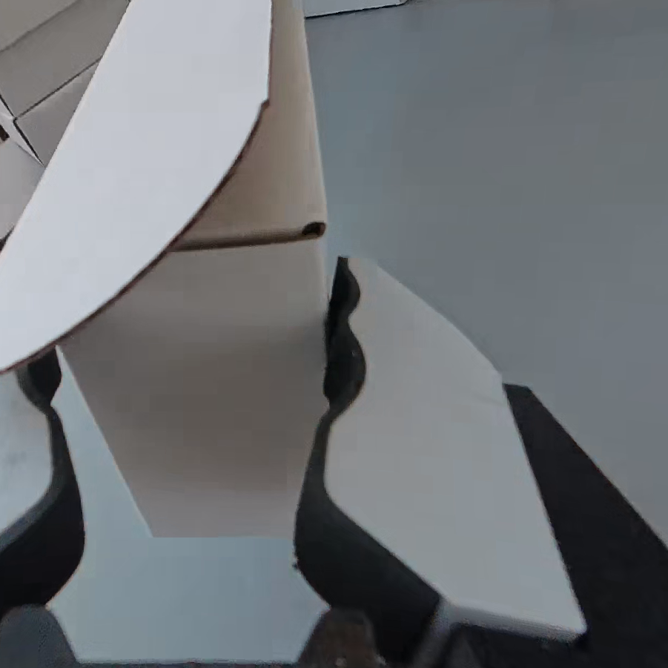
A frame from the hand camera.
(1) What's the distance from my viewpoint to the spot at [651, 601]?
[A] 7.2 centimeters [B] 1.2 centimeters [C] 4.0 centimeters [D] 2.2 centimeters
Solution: A
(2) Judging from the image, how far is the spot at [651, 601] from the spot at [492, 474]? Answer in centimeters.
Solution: 1.9 centimeters
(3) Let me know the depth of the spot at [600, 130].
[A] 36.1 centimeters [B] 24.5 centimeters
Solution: A
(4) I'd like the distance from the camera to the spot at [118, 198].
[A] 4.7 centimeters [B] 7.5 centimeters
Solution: B
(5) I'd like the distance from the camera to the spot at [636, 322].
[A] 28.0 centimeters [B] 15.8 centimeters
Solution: A
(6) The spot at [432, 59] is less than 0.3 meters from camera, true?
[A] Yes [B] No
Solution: B
